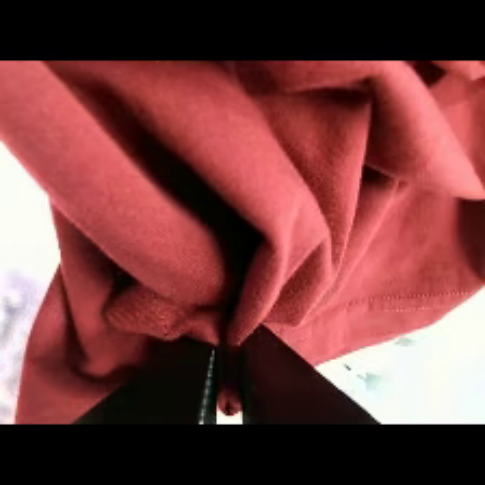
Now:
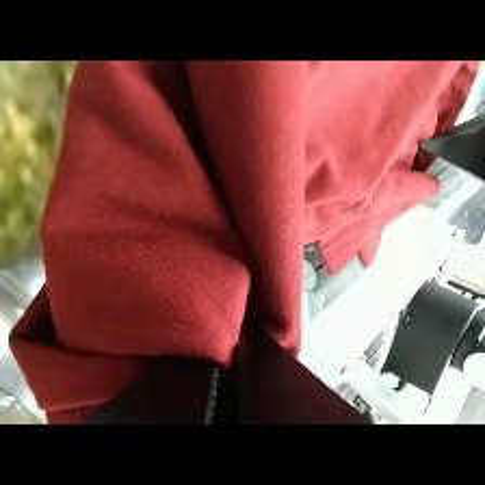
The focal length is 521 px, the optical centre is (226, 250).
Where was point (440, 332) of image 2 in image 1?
out of view
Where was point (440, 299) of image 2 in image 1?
out of view
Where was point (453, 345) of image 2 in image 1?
out of view
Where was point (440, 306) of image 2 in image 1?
out of view
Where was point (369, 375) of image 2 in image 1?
out of view
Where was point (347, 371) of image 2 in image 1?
out of view
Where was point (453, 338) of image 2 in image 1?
out of view
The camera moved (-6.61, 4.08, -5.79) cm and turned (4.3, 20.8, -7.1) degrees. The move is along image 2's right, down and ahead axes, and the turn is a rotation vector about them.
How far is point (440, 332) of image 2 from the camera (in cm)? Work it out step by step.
In image 1: out of view, so can't triangulate
Estimated depth ≈ 63.2 cm
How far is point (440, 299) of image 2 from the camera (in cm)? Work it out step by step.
In image 1: out of view, so can't triangulate
Estimated depth ≈ 64.9 cm
